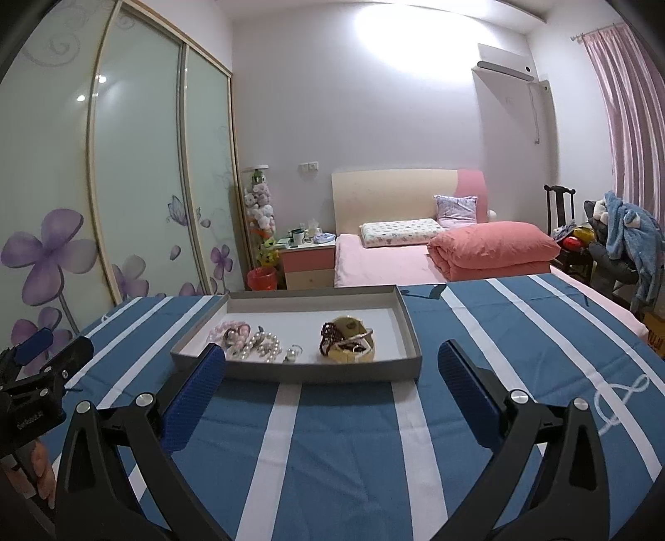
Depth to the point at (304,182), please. About 220.0 cm
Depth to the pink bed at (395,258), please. About 157.7 cm
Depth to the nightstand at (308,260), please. About 206.0 cm
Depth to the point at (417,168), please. About 209.4 cm
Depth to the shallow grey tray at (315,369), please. About 26.2 cm
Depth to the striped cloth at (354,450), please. About 18.5 cm
